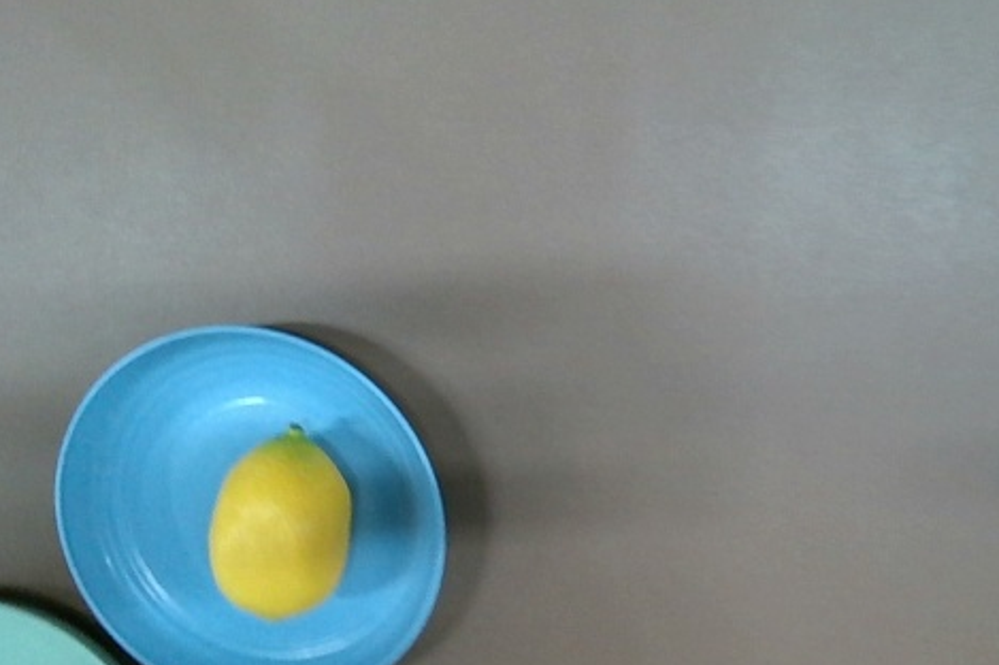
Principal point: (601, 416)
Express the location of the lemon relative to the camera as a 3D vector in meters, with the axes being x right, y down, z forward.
(-0.141, 0.048, 0.363)
